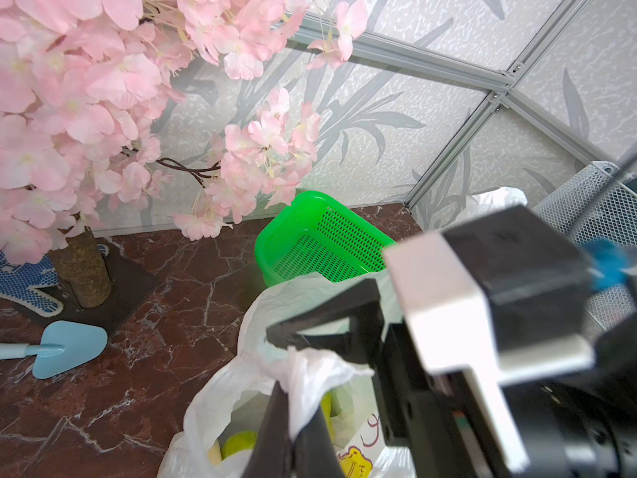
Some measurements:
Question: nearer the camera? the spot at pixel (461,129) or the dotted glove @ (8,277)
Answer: The dotted glove @ (8,277)

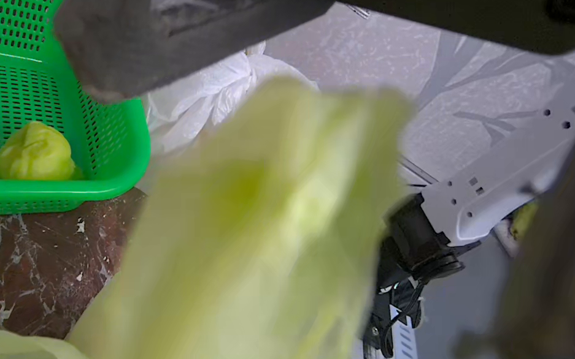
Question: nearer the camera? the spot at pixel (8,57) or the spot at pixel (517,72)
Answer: The spot at pixel (8,57)

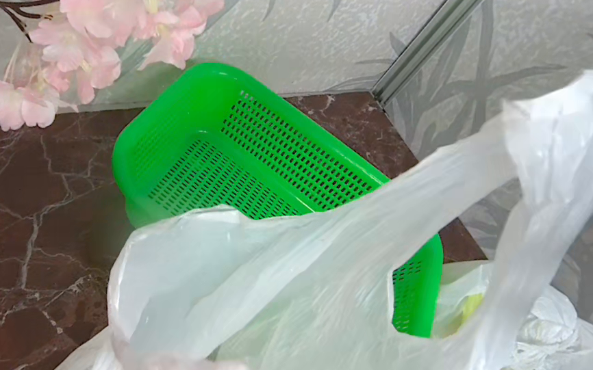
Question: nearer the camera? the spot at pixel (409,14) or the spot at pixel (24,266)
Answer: The spot at pixel (24,266)

